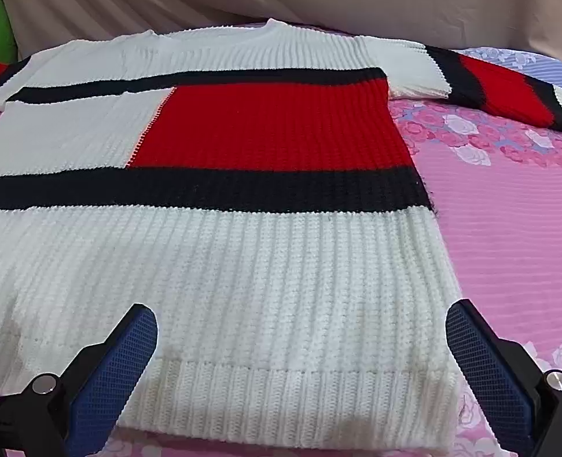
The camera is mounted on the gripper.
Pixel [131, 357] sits 9.5 centimeters from the camera.
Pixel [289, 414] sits 12.4 centimeters from the camera.
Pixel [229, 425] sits 12.1 centimeters from the camera.
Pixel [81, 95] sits 33.5 centimeters from the camera.
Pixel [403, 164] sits 23.5 centimeters from the camera.
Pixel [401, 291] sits 16.1 centimeters from the camera.
